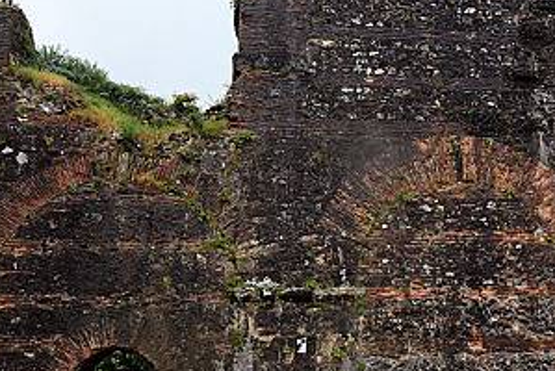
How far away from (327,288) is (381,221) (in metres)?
1.06

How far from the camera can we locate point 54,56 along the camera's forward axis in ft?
41.4

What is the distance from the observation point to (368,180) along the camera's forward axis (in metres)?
11.1

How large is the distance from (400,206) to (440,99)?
5.16 feet

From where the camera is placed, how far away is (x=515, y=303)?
10519mm

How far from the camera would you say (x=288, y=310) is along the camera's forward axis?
10555mm

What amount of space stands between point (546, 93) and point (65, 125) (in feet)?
20.1

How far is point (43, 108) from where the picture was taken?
11.6 m

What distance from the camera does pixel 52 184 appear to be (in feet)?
36.9

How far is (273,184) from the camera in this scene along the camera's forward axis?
11.1 metres

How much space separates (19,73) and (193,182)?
2.69m

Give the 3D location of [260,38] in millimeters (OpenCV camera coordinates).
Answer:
(-209, -1903, 11743)

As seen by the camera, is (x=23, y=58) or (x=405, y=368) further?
(x=23, y=58)

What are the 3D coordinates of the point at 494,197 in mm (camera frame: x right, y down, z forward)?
(2677, 149, 10993)

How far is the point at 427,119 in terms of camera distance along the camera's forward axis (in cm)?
1137

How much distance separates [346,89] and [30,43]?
434 cm

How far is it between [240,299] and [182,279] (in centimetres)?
73

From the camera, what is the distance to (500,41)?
38.5 ft

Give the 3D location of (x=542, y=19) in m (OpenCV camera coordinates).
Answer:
(3.54, -2.22, 11.85)
